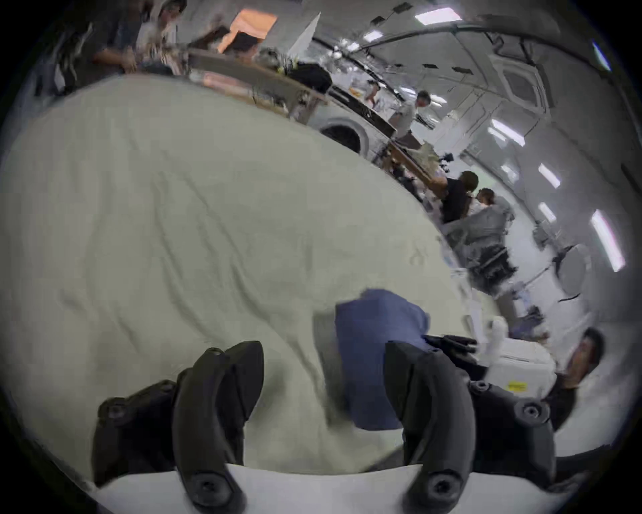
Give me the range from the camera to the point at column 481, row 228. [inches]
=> 44.2 in
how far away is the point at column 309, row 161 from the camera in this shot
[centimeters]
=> 40.2 cm
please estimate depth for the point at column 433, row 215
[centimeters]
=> 132.3 cm
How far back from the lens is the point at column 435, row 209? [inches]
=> 50.1 in
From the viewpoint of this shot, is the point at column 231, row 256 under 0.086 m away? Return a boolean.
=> false
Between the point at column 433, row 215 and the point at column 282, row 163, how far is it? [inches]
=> 55.1 in
